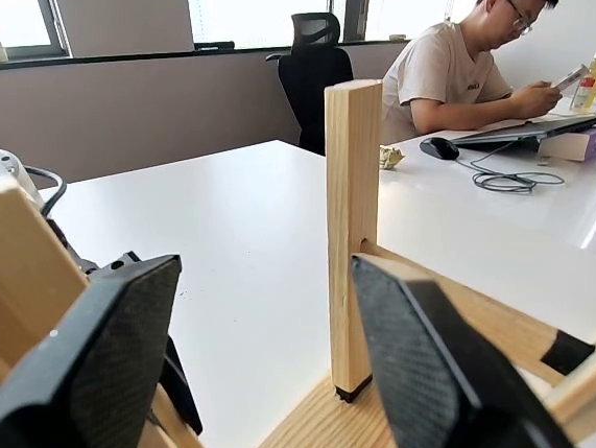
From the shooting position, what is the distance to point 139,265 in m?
0.083

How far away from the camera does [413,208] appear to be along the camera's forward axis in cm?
52.8

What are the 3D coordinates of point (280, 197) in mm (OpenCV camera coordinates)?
(-33, -47, 572)

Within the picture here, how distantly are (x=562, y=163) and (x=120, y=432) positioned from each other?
2.833ft

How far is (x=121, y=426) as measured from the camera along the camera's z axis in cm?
6.1

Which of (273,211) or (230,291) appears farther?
(273,211)

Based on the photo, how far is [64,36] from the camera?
3.208 ft

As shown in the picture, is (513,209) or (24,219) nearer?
(24,219)

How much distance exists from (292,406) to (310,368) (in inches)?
1.46

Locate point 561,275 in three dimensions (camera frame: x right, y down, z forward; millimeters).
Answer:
(298, 59, 376)

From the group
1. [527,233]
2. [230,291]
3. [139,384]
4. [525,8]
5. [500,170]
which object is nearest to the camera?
[139,384]

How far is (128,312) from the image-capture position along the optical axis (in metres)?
0.067

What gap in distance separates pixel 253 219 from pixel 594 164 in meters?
0.698

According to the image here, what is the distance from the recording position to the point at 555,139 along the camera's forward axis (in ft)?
2.375

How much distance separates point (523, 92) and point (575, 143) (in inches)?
12.38

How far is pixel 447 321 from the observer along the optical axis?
64 mm

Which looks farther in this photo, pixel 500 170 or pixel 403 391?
pixel 500 170

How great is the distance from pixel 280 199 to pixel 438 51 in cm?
78.0

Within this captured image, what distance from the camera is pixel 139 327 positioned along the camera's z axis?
0.234 feet

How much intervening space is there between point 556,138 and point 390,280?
856mm

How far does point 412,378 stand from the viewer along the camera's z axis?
0.066m

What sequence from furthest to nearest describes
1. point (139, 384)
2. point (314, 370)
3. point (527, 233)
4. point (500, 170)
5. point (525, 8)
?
point (525, 8), point (500, 170), point (527, 233), point (314, 370), point (139, 384)

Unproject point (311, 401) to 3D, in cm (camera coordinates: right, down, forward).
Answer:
(1.0, 13.5, 23.4)
